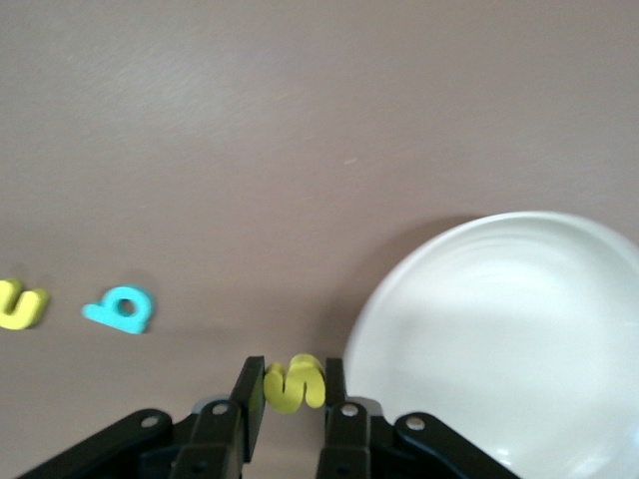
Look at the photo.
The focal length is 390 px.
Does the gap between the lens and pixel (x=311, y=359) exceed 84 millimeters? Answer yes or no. yes
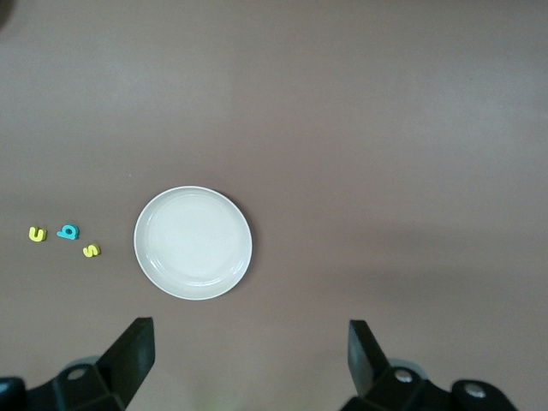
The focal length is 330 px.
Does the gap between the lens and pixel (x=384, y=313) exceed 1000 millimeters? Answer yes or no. no
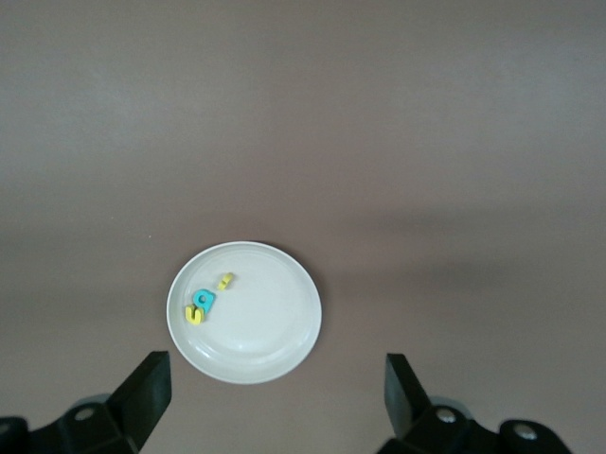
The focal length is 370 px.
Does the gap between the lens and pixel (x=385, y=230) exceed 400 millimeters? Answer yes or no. yes
